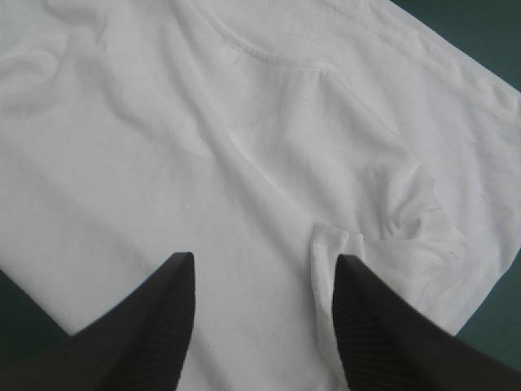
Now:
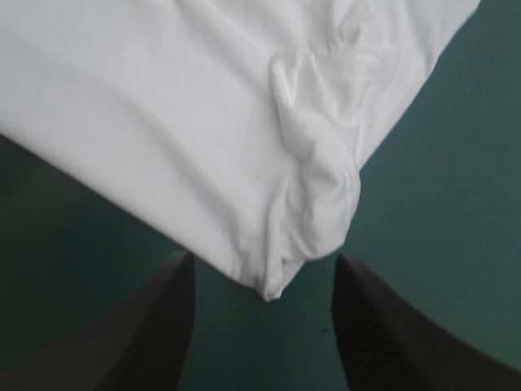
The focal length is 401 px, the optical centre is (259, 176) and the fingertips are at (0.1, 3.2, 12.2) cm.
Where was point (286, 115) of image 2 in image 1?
[325, 322]
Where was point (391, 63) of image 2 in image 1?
[457, 262]
